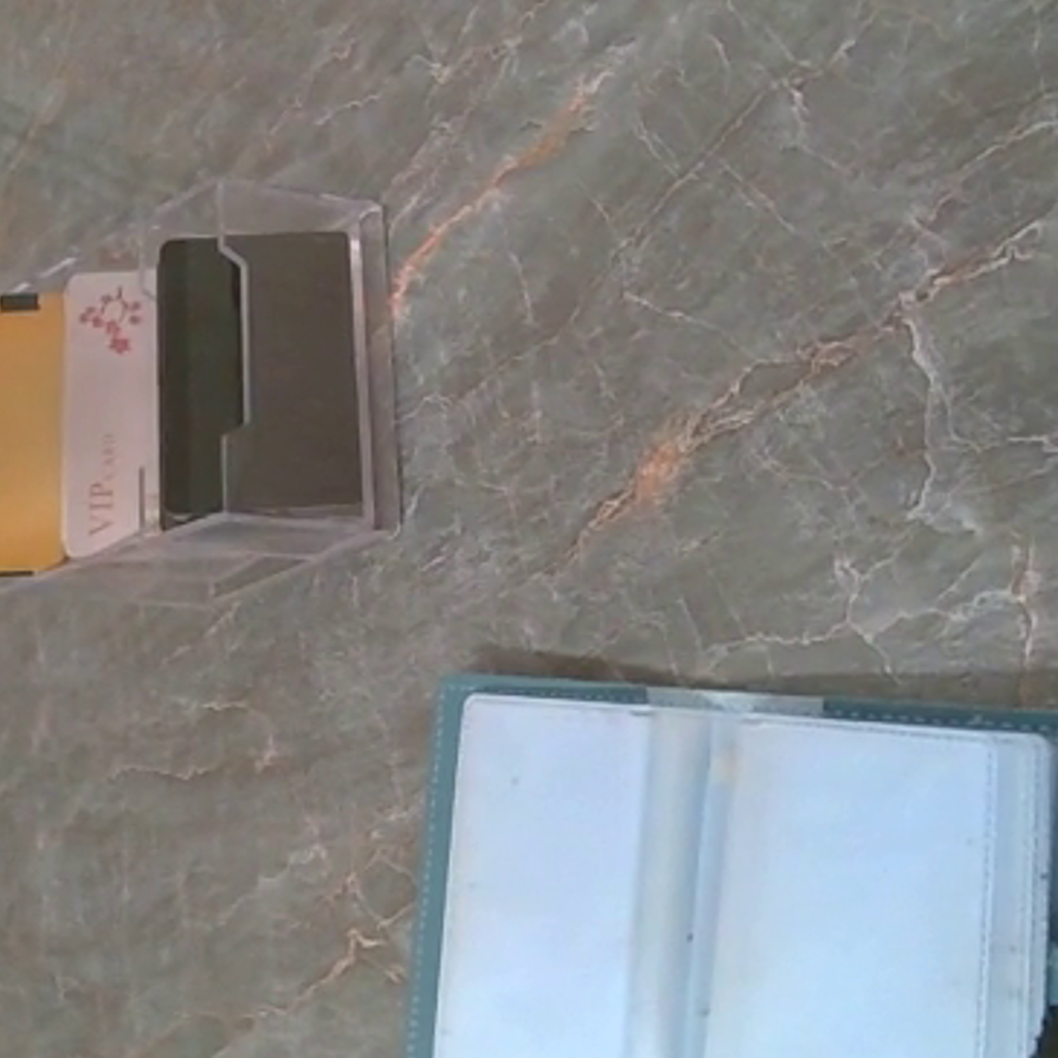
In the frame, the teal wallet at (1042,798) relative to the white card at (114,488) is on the right.
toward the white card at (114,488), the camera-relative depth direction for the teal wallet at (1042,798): farther
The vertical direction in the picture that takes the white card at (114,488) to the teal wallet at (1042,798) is down.
